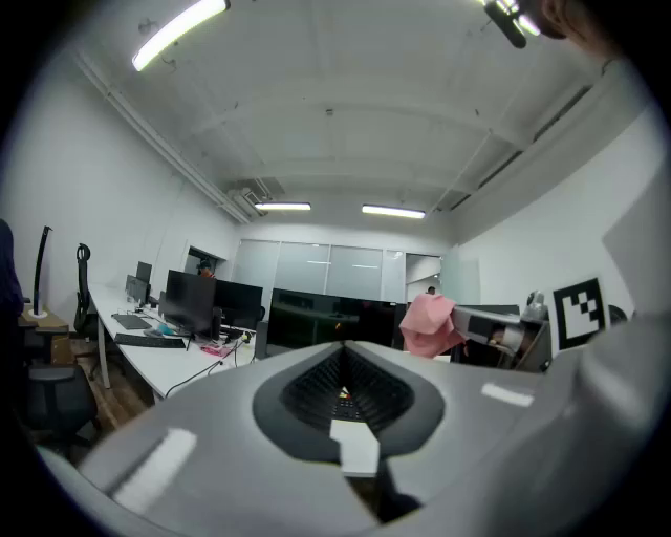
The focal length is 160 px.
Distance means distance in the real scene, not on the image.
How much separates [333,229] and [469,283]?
2.946 m

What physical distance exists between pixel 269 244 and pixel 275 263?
0.494 m

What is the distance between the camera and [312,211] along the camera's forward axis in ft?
11.854

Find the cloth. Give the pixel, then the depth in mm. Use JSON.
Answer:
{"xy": [430, 323], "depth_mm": 166}

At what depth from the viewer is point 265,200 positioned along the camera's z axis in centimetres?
338.0

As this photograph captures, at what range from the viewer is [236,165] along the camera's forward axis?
2526 mm

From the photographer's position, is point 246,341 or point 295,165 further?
point 295,165

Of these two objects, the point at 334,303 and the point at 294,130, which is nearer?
the point at 334,303

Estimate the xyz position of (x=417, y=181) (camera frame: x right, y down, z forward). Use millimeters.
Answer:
(1474, -1557, 2525)

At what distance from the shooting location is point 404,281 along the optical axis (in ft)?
10.281

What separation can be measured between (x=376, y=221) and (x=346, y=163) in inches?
56.44

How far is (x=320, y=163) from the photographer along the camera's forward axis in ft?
8.566

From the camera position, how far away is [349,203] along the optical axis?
3.581 m

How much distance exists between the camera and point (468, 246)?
8.575 ft

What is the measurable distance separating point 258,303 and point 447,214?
431.5 cm

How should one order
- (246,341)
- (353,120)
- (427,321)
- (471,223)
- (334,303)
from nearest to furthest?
1. (427,321)
2. (334,303)
3. (246,341)
4. (353,120)
5. (471,223)

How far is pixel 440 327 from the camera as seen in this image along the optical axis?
0.167m

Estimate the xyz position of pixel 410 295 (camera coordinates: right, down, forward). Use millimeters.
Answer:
(1592, 633, 3247)
